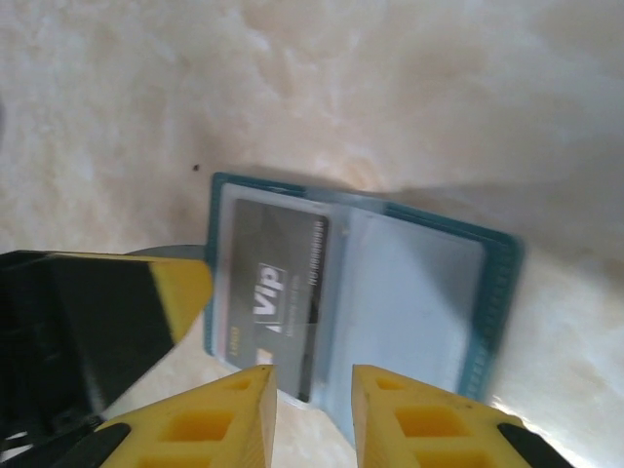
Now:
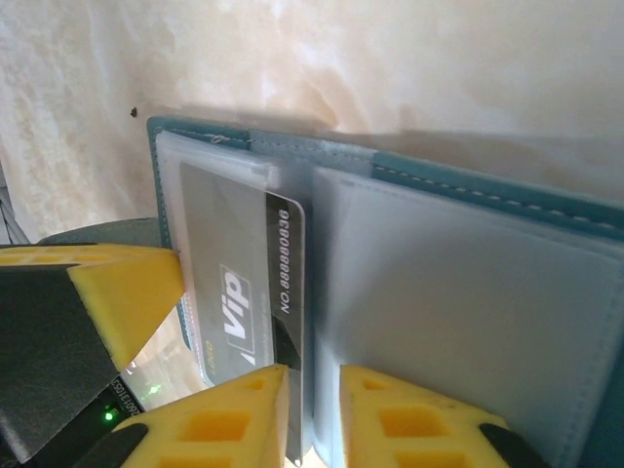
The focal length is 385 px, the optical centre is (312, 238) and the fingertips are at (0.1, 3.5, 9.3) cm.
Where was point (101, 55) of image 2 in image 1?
[172, 125]
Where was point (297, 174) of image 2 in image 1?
[337, 211]
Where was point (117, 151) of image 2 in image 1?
[166, 194]
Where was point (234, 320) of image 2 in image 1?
[265, 302]
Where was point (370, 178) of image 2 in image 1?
[383, 215]
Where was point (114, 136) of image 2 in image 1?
[167, 182]
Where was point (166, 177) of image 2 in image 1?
[223, 213]
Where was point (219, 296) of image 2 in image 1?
[253, 287]
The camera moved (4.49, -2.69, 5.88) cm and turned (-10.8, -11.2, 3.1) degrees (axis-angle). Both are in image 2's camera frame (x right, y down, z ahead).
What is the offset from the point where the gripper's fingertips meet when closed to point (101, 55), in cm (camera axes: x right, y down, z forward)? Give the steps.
Match in image 1: (172, 125)
Lens distortion: small
With the camera's turn undone = (172, 125) rotated by (10.8, 11.2, -3.1) degrees = (238, 55)
Parallax in x = 238 - 101 = 137 px
Pixels from centre = 238 - 312 = -74 px
Depth = (focal length * move right - pixels from centre * move ahead) / parallax = (385 * 4.49 - (-74) * 5.88) / 137 = (1728.65 - (-435.12)) / 137 = 2163.77 / 137 = 15.8 cm
Right of the camera ~ -8.8 cm
Down from the camera ~ -7.6 cm
From the fingertips = (right, down, depth) - fingertips = (-8.8, -7.6, 15.8) - (0.1, 3.5, 9.3) = (-8.9, -11.1, 6.5) cm
Between the fingers? no
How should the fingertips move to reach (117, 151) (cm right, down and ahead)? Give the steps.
Match in image 1: (166, 194)
Lens distortion: small
With the camera's turn undone = (166, 194) rotated by (10.8, 11.2, -3.1) degrees = (239, 128)
Parallax in x = 239 - 117 = 122 px
Pixels from centre = 239 - 312 = -73 px
Depth = (focal length * move right - pixels from centre * move ahead) / parallax = (385 * 4.49 - (-73) * 5.88) / 122 = (1728.65 - (-429.24)) / 122 = 2157.89 / 122 = 17.7 cm
Right of the camera = (x - centre x) * depth / focal length = (117 - 312) * 17.7 / 385 = -9.0 cm
Down from the camera = (y - centre y) * depth / focal length = (151 - 238) * 17.7 / 385 = -4.0 cm
From the fingertips = (right, down, depth) - fingertips = (-9.0, -4.0, 17.7) - (0.1, 3.5, 9.3) = (-9.1, -7.5, 8.4) cm
Between the fingers? no
